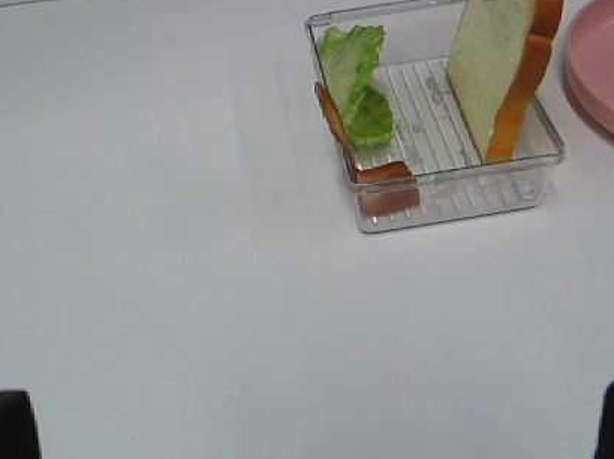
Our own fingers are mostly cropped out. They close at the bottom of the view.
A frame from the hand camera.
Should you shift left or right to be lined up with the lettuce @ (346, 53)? Right, no doubt.
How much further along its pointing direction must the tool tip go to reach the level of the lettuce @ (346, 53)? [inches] Still 17.0in.
